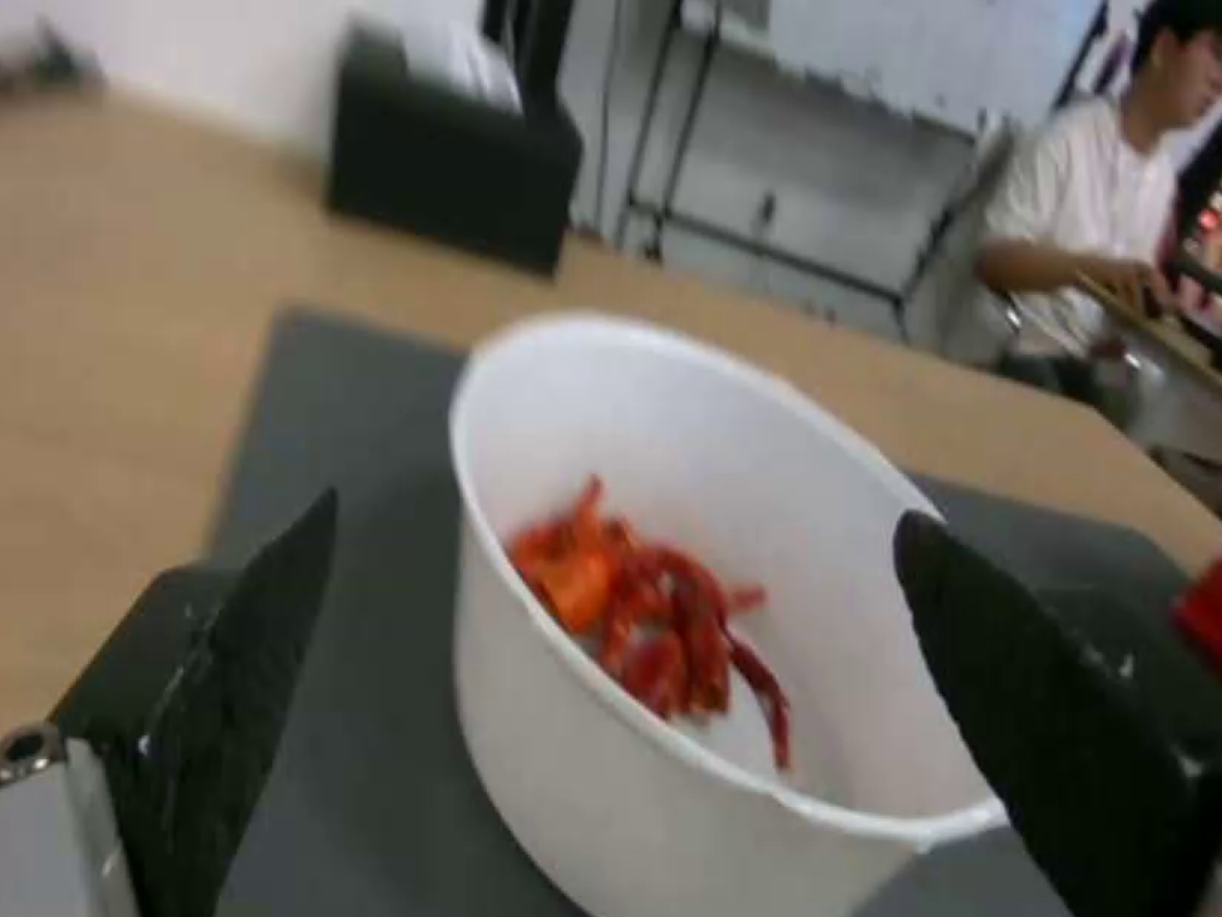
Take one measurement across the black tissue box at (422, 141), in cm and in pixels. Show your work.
Actual size ≈ 19.5 cm
Edges: (335, 115), (573, 186)
Apparent size = √((573 - 335)² + (186 - 115)²) = 248 px
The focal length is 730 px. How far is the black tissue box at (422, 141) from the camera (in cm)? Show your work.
Distance from the camera = focal length × actual size / apparent size = 730 × 19.5 / 248 = 57.4 cm
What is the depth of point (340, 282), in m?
0.54
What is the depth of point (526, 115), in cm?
62.4
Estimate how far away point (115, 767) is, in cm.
7.8
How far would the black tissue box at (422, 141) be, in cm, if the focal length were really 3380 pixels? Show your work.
Distance from the camera = focal length × actual size / apparent size = 3380 × 19.5 / 248 = 265.8 cm
